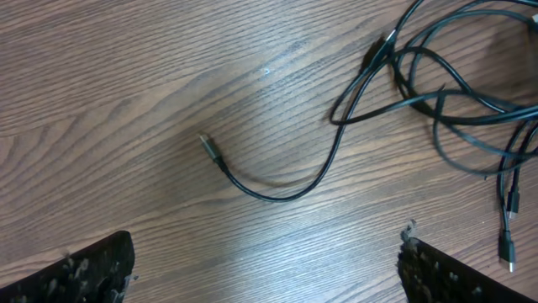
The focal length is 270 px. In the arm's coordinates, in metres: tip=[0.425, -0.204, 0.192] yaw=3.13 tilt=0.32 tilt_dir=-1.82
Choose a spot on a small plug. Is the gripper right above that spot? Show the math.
Small plug: at (507, 247)
Going straight down, the gripper lands at: (254, 156)
Offset right in the picture ≈ 0.305 m
Offset up in the picture ≈ -0.113 m
Picture right, in the arm's axes = (cos(yaw), sin(yaw)) = (cos(3.13), sin(3.13)) = (-1.000, 0.012)
Picture up, in the arm's axes = (-sin(yaw), cos(yaw)) = (-0.012, -1.000)
Move = offset right × picture right + offset up × picture up = 0.305 × (-1.000, 0.012) + (-0.113) × (-0.012, -1.000) = (-0.304, 0.117) m
Goal = tip + move = (0.425, -0.204) + (-0.304, 0.117) = (0.121, -0.087) m
Length of the move = √((-0.304)² + 0.117²) = 0.326 m
Lined up (within 0.02 m)? 0.326 ≥ 0.02, so no
